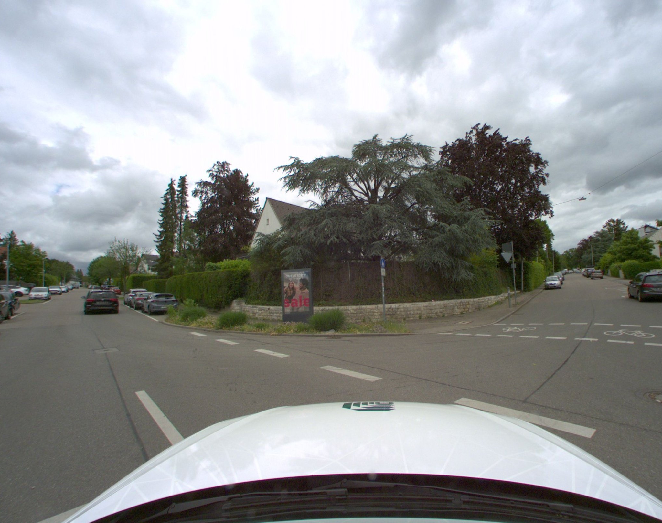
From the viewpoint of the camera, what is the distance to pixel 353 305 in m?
16.1

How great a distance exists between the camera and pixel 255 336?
38.2ft

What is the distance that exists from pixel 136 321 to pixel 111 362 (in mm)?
11784

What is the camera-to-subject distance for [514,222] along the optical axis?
87.2 ft

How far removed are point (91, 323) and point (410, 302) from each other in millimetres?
16228

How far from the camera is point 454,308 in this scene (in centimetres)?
1647

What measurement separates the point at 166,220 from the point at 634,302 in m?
52.8

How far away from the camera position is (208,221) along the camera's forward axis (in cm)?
4511

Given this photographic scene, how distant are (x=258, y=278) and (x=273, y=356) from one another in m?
12.6

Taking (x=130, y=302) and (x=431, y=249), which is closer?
(x=431, y=249)

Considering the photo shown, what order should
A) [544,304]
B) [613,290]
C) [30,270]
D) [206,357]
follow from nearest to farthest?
1. [206,357]
2. [544,304]
3. [613,290]
4. [30,270]

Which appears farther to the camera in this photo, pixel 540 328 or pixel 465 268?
pixel 465 268

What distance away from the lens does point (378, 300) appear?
16.1 meters

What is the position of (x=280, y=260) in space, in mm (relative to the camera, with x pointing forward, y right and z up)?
(17821, -2719, 28)

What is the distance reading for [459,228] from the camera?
1751 centimetres

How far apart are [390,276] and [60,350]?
1331cm

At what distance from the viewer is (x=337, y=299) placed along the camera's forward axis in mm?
17215

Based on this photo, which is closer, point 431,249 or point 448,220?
point 431,249

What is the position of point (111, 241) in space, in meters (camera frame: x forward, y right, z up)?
(43.45, -27.60, 2.40)

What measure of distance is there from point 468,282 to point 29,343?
2039 cm

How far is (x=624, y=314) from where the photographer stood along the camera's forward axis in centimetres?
1113

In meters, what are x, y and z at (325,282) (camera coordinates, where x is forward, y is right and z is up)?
(17.60, -0.21, -1.16)

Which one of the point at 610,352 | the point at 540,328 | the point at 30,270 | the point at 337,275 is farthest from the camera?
the point at 30,270
